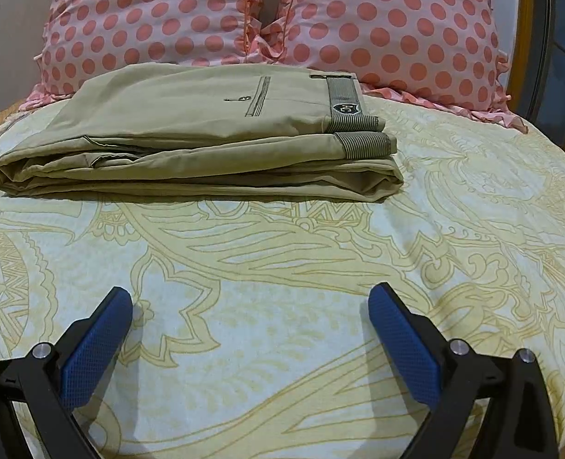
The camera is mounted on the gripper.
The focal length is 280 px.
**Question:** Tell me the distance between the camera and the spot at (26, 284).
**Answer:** approximately 4 inches

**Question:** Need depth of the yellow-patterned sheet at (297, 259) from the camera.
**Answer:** approximately 5 inches

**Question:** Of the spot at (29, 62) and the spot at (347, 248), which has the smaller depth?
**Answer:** the spot at (347, 248)

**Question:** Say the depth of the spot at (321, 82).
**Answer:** approximately 11 inches

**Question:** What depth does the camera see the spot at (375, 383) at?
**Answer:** approximately 4 inches

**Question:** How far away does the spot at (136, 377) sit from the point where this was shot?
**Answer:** approximately 3 inches

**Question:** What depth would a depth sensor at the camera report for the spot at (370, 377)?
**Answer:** approximately 4 inches

